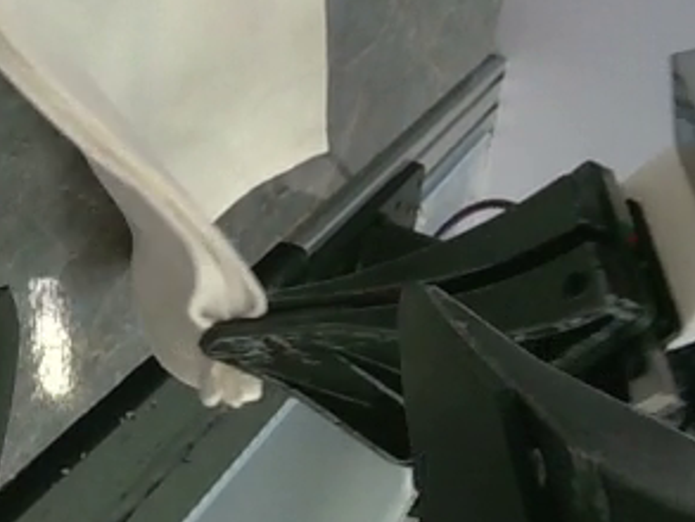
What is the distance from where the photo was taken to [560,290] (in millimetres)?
268

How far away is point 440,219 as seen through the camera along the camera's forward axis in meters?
0.816

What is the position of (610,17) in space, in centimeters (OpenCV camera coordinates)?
(21.3, -20.0, 78.5)

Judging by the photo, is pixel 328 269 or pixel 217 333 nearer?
pixel 217 333

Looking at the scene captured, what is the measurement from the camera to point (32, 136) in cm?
29.5

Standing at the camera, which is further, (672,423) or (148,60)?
(148,60)

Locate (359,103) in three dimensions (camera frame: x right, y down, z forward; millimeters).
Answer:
(6, -95, 559)

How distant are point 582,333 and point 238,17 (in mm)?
199

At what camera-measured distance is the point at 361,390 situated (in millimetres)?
308

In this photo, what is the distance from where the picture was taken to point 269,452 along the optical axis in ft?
2.034

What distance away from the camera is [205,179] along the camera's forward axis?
409mm

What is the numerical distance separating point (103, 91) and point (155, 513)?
261 mm

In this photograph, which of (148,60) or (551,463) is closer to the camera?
(551,463)

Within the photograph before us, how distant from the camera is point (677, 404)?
0.261 m

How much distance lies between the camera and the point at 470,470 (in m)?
0.116

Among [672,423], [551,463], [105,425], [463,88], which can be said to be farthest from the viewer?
[463,88]

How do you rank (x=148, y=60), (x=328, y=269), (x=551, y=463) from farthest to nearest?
(x=328, y=269), (x=148, y=60), (x=551, y=463)

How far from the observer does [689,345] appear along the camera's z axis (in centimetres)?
30.6

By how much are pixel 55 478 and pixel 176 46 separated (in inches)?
7.43

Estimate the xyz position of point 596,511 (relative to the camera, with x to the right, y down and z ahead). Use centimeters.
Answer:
(1.9, 2.0, 7.9)

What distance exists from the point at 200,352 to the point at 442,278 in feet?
0.268

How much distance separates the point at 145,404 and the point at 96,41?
0.198 meters
